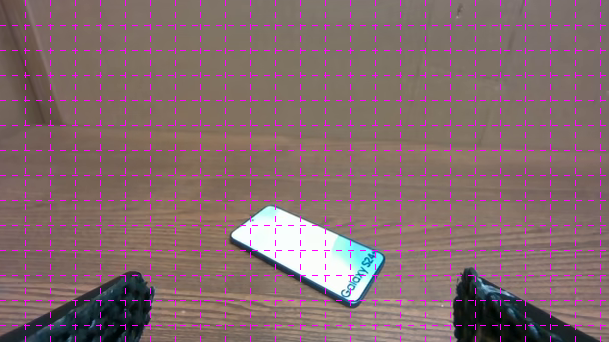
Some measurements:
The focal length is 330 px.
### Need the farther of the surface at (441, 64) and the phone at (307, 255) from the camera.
surface at (441, 64)

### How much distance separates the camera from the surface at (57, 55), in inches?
22.8

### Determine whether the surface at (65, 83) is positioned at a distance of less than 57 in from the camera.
yes

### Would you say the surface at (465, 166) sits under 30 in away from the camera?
yes

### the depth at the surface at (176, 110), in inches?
24.3

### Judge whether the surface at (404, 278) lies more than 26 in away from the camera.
no

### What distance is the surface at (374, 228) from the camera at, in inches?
15.3

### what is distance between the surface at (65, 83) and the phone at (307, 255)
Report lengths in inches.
22.8

